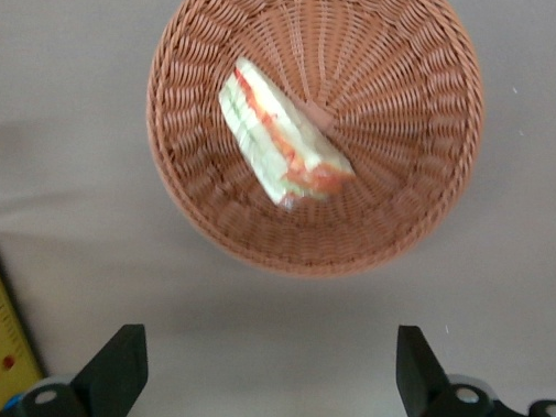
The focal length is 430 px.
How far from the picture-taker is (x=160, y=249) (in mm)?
487

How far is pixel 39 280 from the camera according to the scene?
514 mm

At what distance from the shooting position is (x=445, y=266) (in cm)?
46.4

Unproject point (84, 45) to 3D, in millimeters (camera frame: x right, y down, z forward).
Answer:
(-186, -157, 417)

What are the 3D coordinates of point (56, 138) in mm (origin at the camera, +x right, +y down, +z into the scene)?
(-227, -73, 453)

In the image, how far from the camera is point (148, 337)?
20.84 inches

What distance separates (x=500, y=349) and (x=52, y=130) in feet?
1.824

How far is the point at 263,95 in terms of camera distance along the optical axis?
0.351 meters

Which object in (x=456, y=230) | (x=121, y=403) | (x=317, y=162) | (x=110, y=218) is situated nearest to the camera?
(x=121, y=403)

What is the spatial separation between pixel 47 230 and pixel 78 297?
0.287 feet

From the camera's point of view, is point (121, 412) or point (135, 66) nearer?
point (121, 412)

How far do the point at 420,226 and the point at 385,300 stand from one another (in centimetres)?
13.2

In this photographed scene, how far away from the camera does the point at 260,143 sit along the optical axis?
0.335 m

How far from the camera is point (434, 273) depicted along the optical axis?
1.535ft

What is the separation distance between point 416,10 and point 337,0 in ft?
0.241

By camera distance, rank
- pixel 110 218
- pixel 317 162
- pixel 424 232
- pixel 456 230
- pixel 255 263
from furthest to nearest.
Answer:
1. pixel 110 218
2. pixel 456 230
3. pixel 255 263
4. pixel 424 232
5. pixel 317 162

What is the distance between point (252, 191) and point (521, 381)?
1.320 feet

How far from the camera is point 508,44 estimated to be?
1.249 feet

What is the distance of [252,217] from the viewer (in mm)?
440

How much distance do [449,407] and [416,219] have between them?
311mm

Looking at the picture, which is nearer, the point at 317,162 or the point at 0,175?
the point at 317,162

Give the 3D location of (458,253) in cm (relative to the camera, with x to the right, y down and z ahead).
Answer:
(19.9, 5.0, 45.7)

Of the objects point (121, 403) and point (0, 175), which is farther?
point (0, 175)
